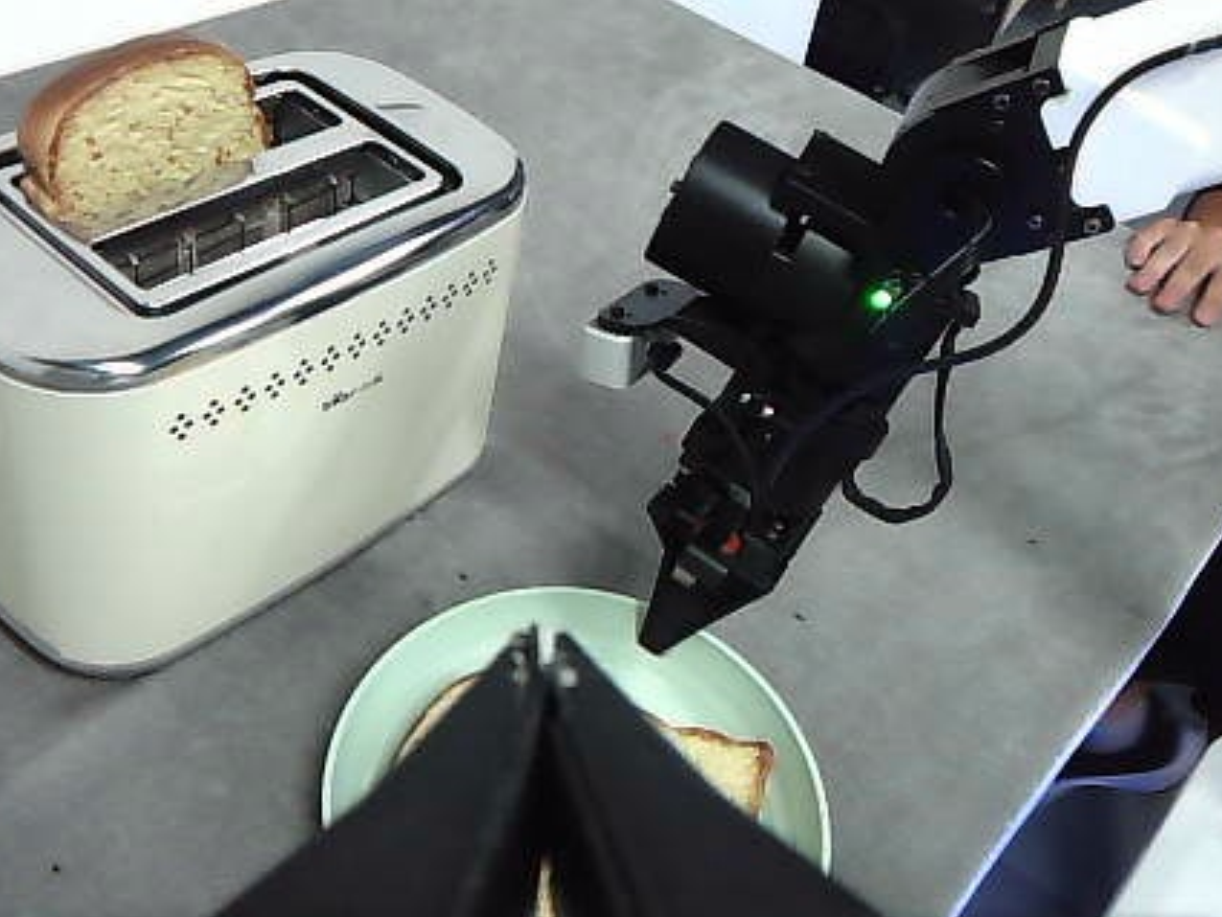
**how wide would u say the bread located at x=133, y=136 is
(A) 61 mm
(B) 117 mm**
A

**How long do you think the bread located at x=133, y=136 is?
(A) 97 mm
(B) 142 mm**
A

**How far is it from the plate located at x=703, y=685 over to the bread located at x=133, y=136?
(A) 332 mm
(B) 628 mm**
A

